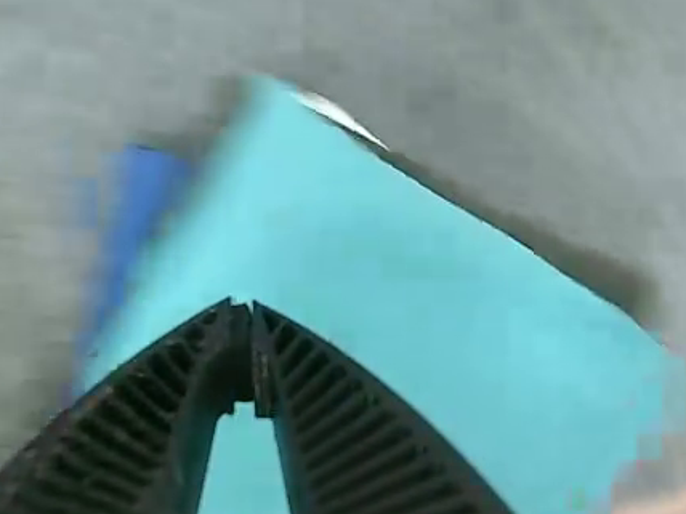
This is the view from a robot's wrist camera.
Could you check which is nearer to the camera, the spot at pixel [74, 178] or the spot at pixel [534, 181]? Answer in a sentence. Out of the spot at pixel [74, 178] and the spot at pixel [534, 181], closest to the camera is the spot at pixel [74, 178].
Could you check which is nearer to the camera, the spot at pixel [401, 0] or the spot at pixel [58, 479]? Answer in a sentence. Out of the spot at pixel [401, 0] and the spot at pixel [58, 479], closest to the camera is the spot at pixel [58, 479].
Could you check which is nearer to the camera, the spot at pixel [29, 361] or the spot at pixel [680, 88]? Answer in a sentence. Out of the spot at pixel [29, 361] and the spot at pixel [680, 88], closest to the camera is the spot at pixel [29, 361].
